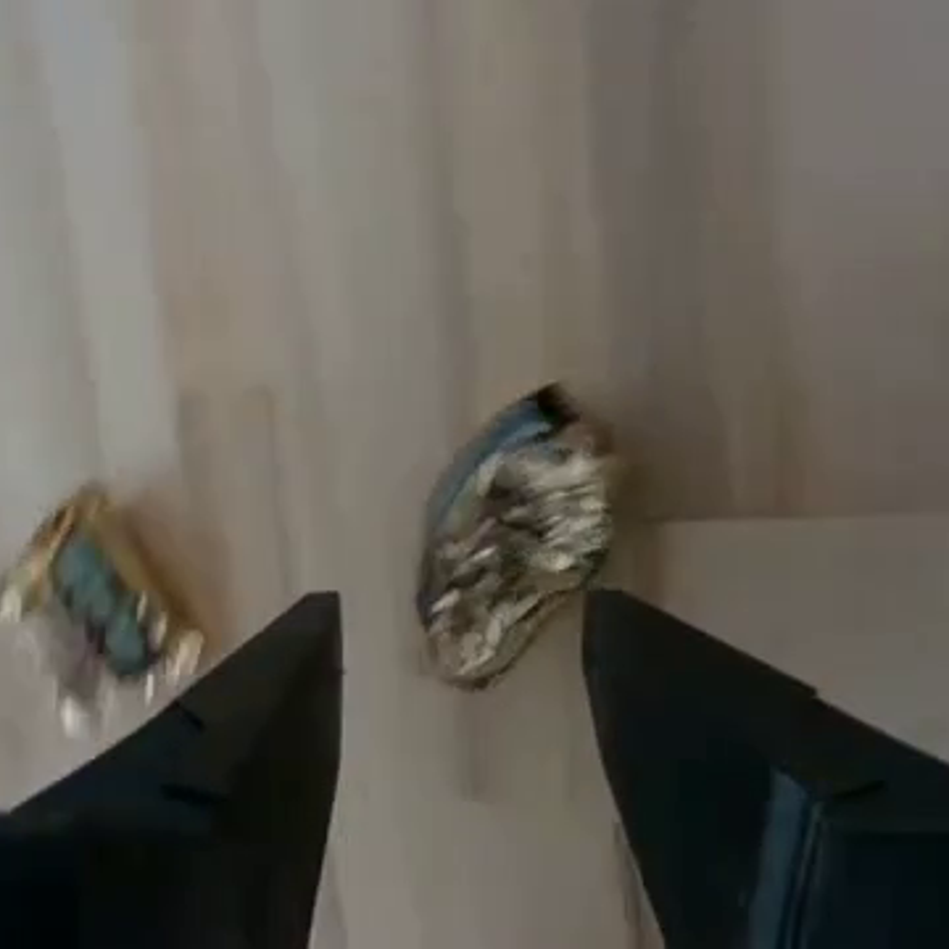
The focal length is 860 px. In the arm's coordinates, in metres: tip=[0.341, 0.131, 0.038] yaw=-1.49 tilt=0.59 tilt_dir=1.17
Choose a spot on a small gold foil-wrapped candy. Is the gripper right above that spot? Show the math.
Small gold foil-wrapped candy: at (517, 504)
Where the gripper would land: (531, 590)
Gap right in the image ≈ -0.002 m
Gap up in the image ≈ 0.013 m
Image right, in the arm's axes = (cos(yaw), sin(yaw)) = (cos(-1.49), sin(-1.49)) = (0.081, -0.997)
Image up, in the arm's axes = (-sin(yaw), cos(yaw)) = (0.997, 0.081)
Move = gap right · image right + gap up · image up = -0.002 · (0.081, -0.997) + 0.013 · (0.997, 0.081) = (0.013, 0.003) m
Goal = tip + move = (0.341, 0.131) + (0.013, 0.003) = (0.354, 0.134) m
Distance to move = √(0.013² + 0.003²) = 0.013 m
Lined up (within 0.02 m)? 0.013 < 0.02, so yes
